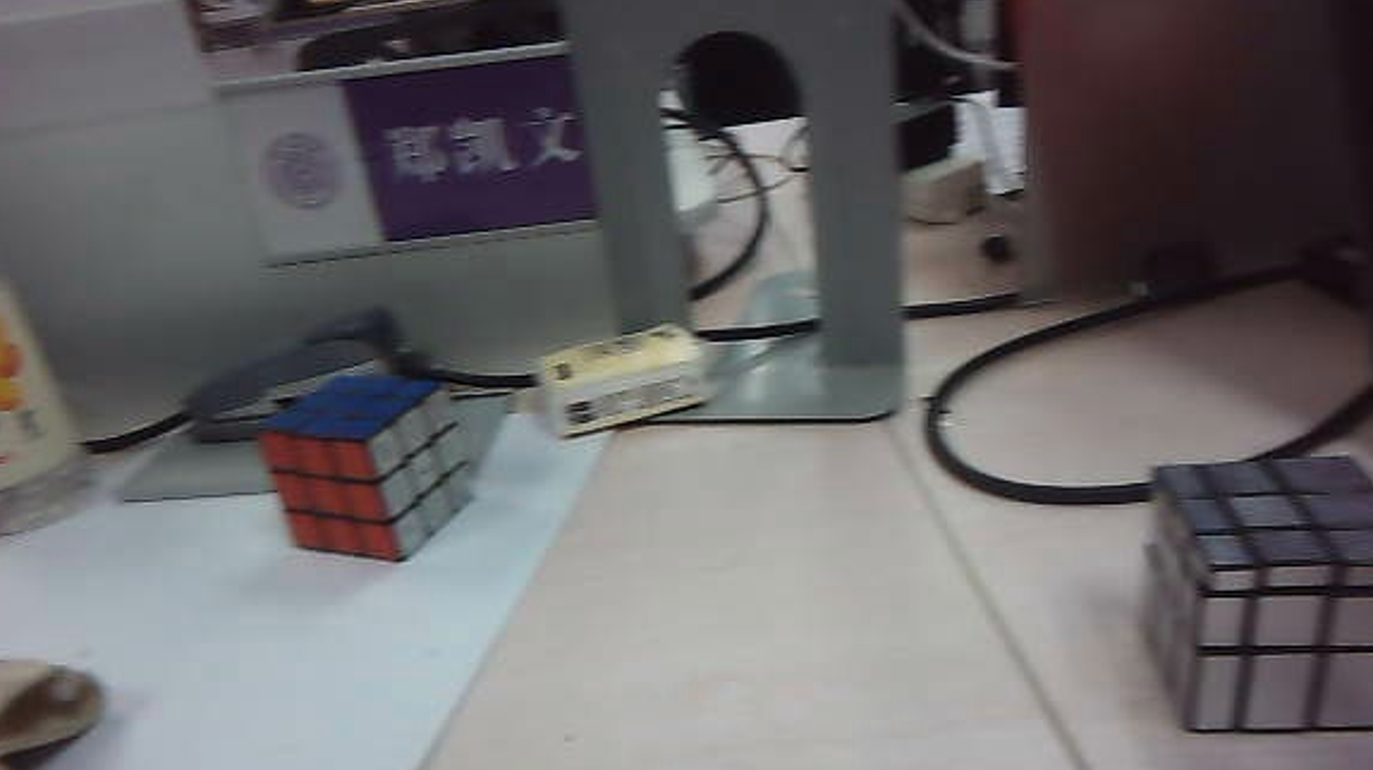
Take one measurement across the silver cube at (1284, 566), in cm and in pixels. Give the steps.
Actual size: about 7.6 cm
Edges: (1284, 457), (1284, 730)
Apparent size = 730 - 457 = 273 px
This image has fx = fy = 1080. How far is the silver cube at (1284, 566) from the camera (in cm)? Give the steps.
Distance from the camera = focal length * actual size / apparent size = 1080 * 7.6 / 273 = 30.1 cm
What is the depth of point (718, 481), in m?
0.469
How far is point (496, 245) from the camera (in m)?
0.557
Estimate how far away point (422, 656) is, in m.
0.385
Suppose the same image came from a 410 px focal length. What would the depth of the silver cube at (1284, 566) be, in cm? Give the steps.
Distance from the camera = focal length * actual size / apparent size = 410 * 7.6 / 273 = 11.4 cm
